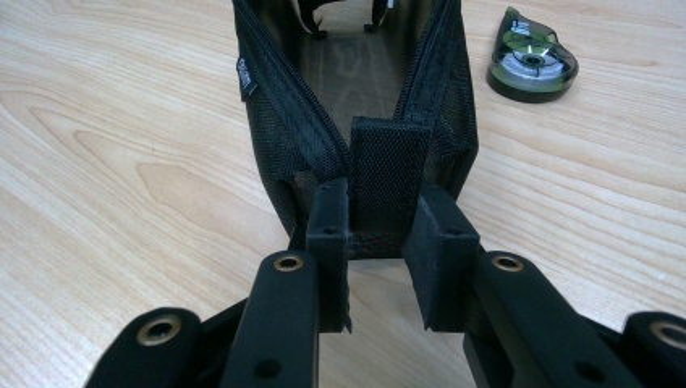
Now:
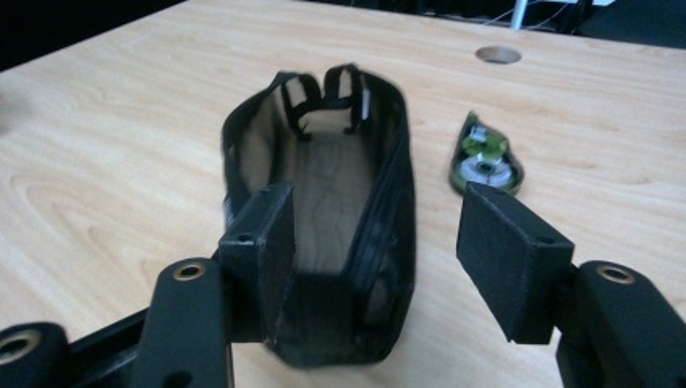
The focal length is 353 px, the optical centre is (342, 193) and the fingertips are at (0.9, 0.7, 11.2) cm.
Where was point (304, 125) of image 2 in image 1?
[319, 19]
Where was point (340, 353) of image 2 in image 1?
[385, 239]
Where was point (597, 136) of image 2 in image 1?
[658, 33]
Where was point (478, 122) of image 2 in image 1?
[519, 16]
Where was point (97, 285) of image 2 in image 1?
[88, 189]
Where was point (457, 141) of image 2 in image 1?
[495, 38]
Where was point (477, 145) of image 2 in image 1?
[521, 39]
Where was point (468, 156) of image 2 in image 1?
[511, 49]
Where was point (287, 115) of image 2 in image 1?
[299, 3]
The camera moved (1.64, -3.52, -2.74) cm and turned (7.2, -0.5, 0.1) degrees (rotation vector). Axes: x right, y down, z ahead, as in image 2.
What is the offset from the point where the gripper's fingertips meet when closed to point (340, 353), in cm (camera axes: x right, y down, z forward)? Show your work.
Same point in image 1: (385, 239)
Lens distortion: small
Without the rotation = (385, 239) rotated by (-7.2, 0.5, -0.1) degrees = (389, 285)
Shift in y = 285 − 353 = -68 px
Pixels from centre = 285 − 193 = 92 px
Depth = (focal length × move down − pixels from centre × move ahead) ÷ shift = (353 × (-3.52) − 92 × (-2.74)) ÷ (-68) = (-1242.56 − (-252.08)) ÷ (-68) = -990.48 ÷ (-68) = 14.6 cm
Right of the camera = (x − centre x) × depth ÷ focal length = (340 − 342) × 14.6 ÷ 353 = -0.1 cm
Down from the camera = (y − centre y) × depth ÷ focal length = (353 − 193) × 14.6 ÷ 353 = 6.6 cm
Offset = (right, down, depth) − fingertips = (-0.1, 6.6, 14.6) − (0.9, 0.7, 11.2) = (-1.0, 5.9, 3.4) cm
Between the fingers? no
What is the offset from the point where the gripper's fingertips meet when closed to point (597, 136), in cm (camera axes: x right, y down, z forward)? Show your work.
Same point in image 1: (658, 33)
Lens distortion: small
Without the rotation = (658, 33) rotated by (-7.2, 0.5, -0.1) degrees = (648, 82)
Shift in y = 82 − 136 = -54 px
Pixels from centre = 82 − 193 = -111 px
Depth = (focal length × move down − pixels from centre × move ahead) ÷ shift = (353 × (-3.52) − (-111) × (-2.74)) ÷ (-54) = (-1242.56 − 304.14) ÷ (-54) = -1546.7 ÷ (-54) = 28.6 cm
Right of the camera ≈ 21.0 cm
Down from the camera ≈ -4.7 cm
Offset = (right, down, depth) − fingertips = (21.0, -4.7, 28.6) − (0.9, 0.7, 11.2) = (20.1, -5.4, 17.4) cm
Between the fingers? no
